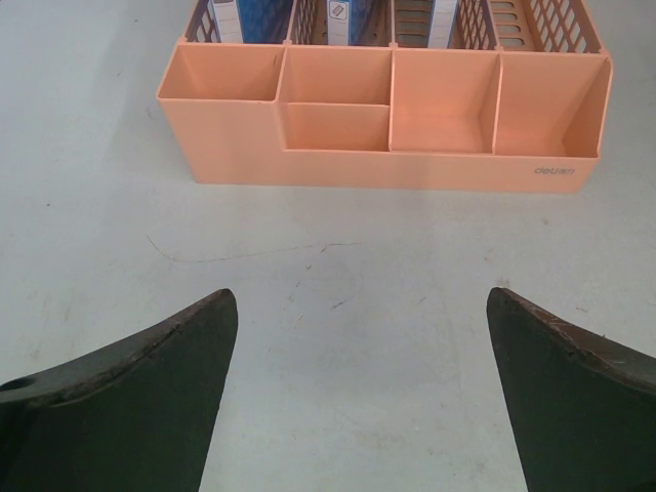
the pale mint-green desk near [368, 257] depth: 13in
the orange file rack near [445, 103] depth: 14in
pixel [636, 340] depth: 11in
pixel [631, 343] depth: 11in
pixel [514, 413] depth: 5in
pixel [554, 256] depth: 13in
